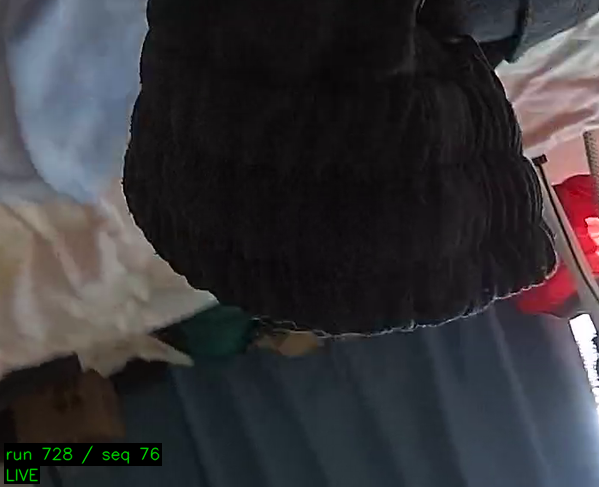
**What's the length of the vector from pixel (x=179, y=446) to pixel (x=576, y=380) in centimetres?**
Roughly 121 cm.

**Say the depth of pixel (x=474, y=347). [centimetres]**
178 cm from the camera.

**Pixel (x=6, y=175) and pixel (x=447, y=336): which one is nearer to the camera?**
Pixel (x=6, y=175), I think.

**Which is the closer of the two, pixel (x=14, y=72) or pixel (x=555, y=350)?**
That's pixel (x=14, y=72).

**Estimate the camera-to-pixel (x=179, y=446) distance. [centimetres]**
194 cm from the camera.

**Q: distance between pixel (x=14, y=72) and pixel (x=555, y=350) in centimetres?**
Estimated: 173 cm.

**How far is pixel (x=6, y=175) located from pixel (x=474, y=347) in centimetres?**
Estimated: 160 cm.

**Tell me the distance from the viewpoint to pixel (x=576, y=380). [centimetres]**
170 cm.

